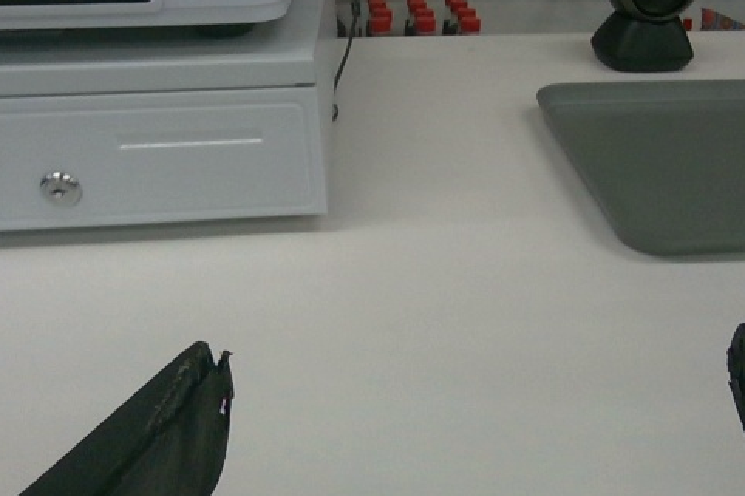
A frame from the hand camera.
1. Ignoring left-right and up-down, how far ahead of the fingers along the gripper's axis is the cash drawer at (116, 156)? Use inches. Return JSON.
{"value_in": 9.6}
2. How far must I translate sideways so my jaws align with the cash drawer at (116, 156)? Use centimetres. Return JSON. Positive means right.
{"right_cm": -17.2}
